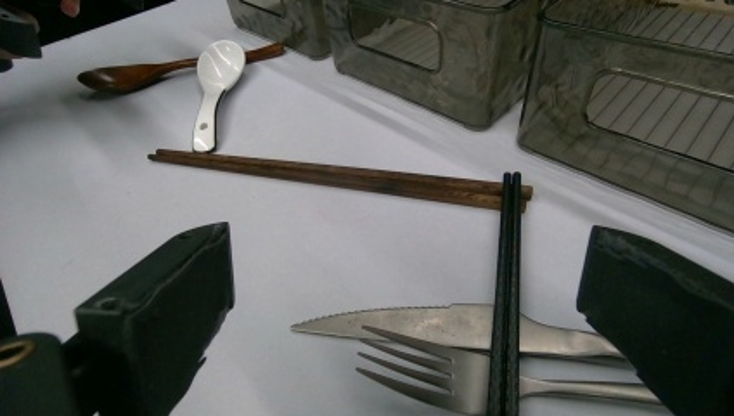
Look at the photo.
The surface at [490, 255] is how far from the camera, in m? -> 0.18 m.
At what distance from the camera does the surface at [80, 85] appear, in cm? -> 36 cm.
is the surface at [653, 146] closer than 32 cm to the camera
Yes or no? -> Yes.
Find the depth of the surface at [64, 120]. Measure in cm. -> 32 cm.
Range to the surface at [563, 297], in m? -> 0.16 m.
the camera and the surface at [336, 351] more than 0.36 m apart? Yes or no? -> No.
